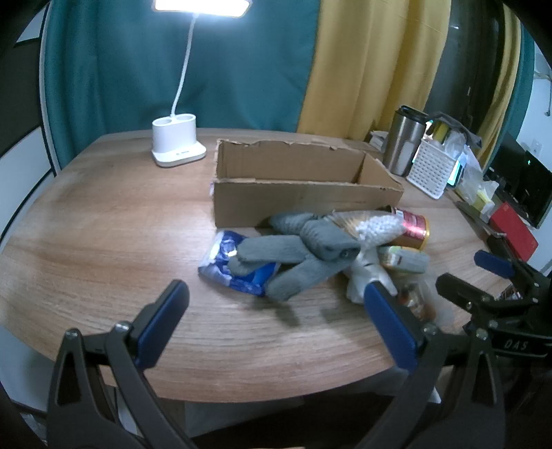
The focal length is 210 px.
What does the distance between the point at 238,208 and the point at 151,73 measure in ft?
1.576

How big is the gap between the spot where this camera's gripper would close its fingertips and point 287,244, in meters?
0.067

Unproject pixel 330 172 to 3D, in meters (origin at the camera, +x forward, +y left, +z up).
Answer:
(0.352, -0.097, 0.091)

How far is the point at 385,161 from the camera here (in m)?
0.469

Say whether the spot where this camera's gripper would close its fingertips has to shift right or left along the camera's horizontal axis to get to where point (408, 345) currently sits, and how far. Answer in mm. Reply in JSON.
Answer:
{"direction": "right", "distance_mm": 51}

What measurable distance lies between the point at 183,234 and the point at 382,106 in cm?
71.6

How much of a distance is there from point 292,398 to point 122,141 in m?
0.619

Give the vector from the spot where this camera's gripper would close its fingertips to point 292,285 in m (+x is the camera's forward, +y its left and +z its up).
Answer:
(0.046, -0.015, -0.016)

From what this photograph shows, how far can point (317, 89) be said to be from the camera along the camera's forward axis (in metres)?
0.477

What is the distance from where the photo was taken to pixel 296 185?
21.4cm

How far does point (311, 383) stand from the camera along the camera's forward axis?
5.38 inches

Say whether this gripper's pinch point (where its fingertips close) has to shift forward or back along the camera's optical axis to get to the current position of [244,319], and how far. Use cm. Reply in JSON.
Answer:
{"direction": "forward", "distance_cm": 4.3}

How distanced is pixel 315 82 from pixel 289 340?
0.568m

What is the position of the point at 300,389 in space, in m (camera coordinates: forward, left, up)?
(0.132, -0.020, -0.132)

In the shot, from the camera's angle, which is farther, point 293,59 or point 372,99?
point 372,99

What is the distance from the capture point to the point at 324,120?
0.551 m

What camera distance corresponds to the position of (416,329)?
6.3cm

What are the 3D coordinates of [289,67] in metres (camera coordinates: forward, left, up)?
(0.428, -0.038, 0.400)

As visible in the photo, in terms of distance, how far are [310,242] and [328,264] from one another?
0.026 meters

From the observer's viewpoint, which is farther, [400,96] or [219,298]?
[400,96]

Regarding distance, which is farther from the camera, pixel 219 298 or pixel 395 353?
pixel 219 298

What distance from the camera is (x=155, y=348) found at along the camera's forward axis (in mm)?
68

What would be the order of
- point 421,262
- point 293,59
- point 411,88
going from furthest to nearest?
point 411,88 > point 293,59 > point 421,262

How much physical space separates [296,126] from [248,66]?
225 millimetres

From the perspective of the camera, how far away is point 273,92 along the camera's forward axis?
1.562ft

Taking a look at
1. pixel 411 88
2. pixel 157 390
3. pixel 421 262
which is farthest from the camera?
pixel 411 88

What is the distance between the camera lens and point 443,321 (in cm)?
18.0
